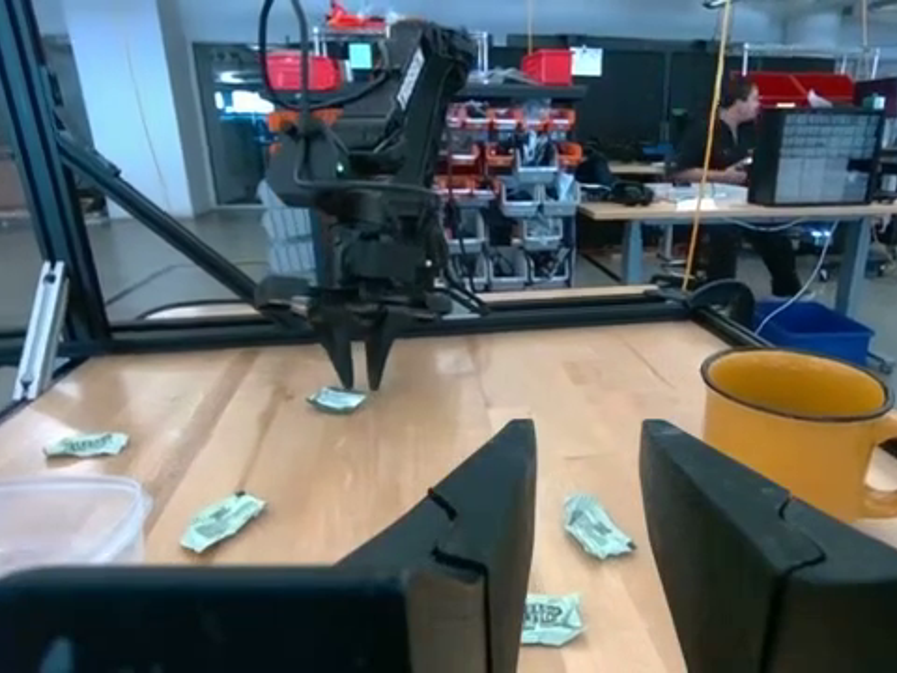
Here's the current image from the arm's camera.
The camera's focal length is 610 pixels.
Operator: How far must I translate sideways so my jaws align with the container @ (6, 526)? (Unit: cm)
Robot: Left 33.3 centimeters
Operator: Estimate how much forward motion is left before the fingertips draw level with the container @ (6, 526). (Unit: cm)
Robot: Around 21.0 centimeters
